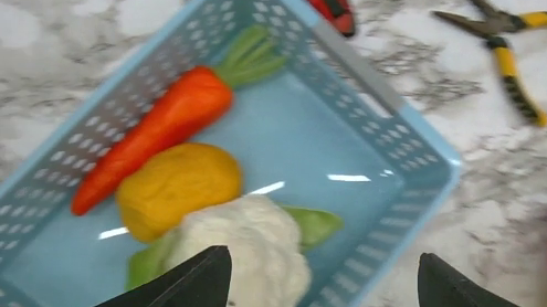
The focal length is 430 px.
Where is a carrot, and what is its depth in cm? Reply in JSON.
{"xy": [199, 98], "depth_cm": 31.1}
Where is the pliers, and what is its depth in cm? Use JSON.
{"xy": [498, 21], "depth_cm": 39.2}
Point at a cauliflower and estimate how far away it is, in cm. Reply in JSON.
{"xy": [271, 278], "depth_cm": 28.1}
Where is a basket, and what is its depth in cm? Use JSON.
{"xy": [322, 137], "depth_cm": 36.6}
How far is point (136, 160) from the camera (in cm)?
30.7
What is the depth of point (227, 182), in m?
0.30
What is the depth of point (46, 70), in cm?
32.7
